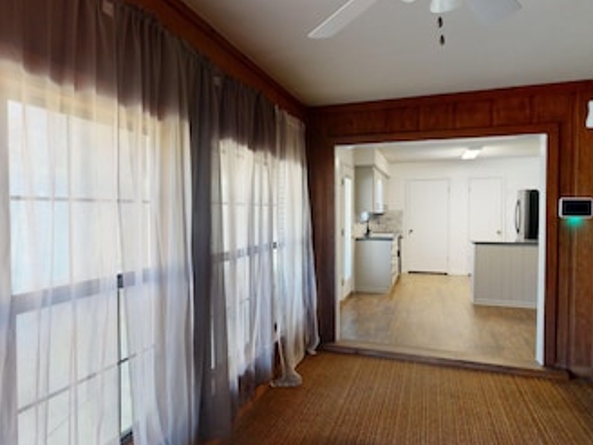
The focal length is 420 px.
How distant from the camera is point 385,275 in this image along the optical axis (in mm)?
6756

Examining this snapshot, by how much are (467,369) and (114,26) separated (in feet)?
12.1

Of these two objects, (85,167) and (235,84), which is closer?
(85,167)

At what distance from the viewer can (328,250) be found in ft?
14.0

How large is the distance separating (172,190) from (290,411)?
1.86 m

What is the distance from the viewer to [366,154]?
6735 mm

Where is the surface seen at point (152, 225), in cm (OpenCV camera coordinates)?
(-62, 1, 171)

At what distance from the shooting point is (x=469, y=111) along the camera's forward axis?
3.88m

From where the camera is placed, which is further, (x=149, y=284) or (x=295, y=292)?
(x=295, y=292)

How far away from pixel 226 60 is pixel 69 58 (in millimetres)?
1404

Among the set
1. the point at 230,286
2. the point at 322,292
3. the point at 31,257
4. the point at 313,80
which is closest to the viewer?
the point at 31,257

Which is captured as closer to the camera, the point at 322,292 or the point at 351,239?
the point at 322,292

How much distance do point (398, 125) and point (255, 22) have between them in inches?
83.1

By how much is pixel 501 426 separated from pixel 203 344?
2021 millimetres

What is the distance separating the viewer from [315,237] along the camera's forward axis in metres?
4.27

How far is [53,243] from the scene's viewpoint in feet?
4.03

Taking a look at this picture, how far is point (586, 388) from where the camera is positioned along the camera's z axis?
3456mm

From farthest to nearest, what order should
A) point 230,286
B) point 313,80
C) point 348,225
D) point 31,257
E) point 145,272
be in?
point 348,225 → point 313,80 → point 230,286 → point 145,272 → point 31,257

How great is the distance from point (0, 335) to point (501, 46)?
3050mm

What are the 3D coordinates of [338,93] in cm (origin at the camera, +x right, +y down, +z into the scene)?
(34, -114, 375)

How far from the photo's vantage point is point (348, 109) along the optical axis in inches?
164

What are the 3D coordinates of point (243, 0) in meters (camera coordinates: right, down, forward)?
(-0.28, -1.09, 2.04)

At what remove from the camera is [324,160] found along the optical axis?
4252 millimetres
